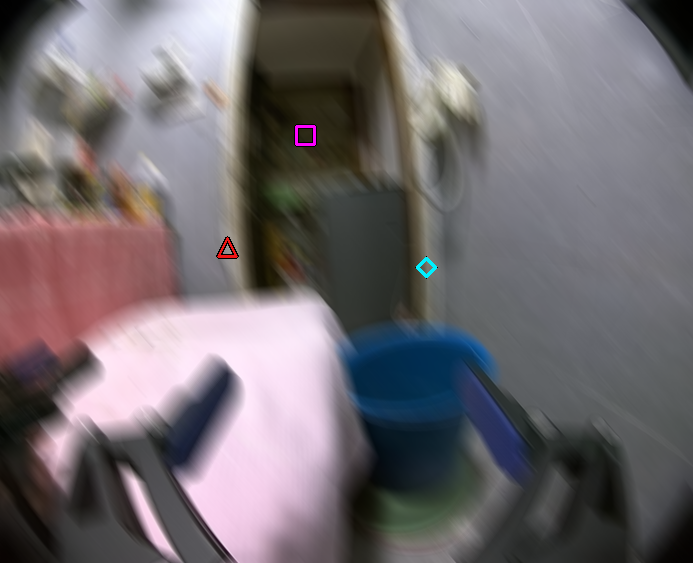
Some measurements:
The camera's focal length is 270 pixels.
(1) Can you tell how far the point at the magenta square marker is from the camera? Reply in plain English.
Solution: Roughly 2.010 meters.
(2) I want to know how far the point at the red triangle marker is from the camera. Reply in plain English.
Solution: Close to 0.877 meters.
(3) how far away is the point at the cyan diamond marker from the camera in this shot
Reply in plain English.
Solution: 1.022 meters, roughly.
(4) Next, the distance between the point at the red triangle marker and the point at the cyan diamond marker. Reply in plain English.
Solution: Around 0.760 meters.
